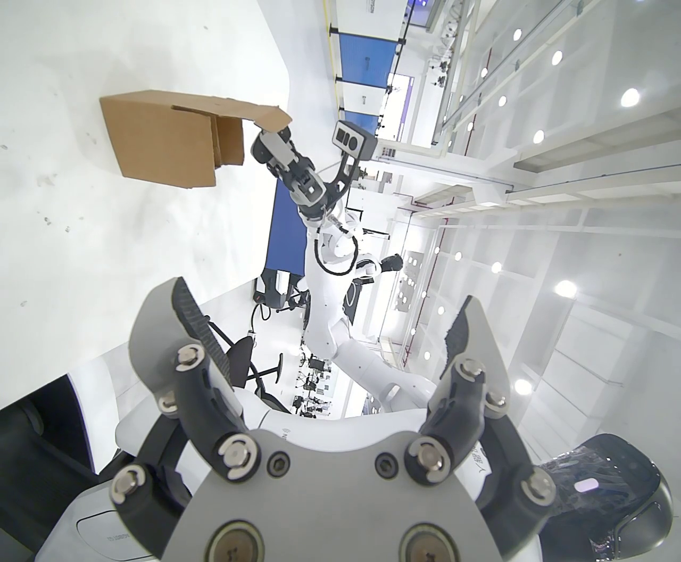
how far away is the spot at pixel 588,469 from the camera in this shot
Tell me briefly.
379 millimeters from the camera.
camera to the carton seen at 158,138 distance pls
Tell me briefly.
About 244 millimeters from the camera.
the spot at pixel 100,509 further than 600 millimeters from cam
no
Which sits further from the lens, the spot at pixel 141,65 or the spot at pixel 205,441? Answer in a sentence.
The spot at pixel 141,65 is farther.
